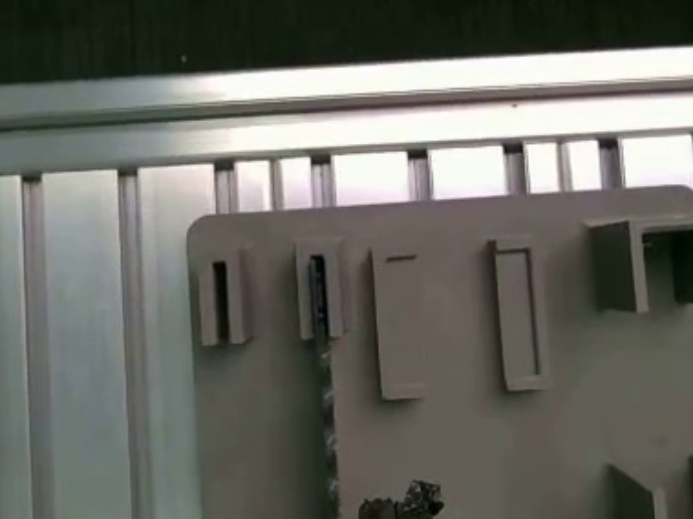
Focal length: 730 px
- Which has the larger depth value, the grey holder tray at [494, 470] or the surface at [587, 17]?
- The surface at [587, 17] is the farther one.
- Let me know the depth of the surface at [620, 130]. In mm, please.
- Around 298mm.
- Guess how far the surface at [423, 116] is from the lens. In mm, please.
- 298mm or so.
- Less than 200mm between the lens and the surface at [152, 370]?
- no
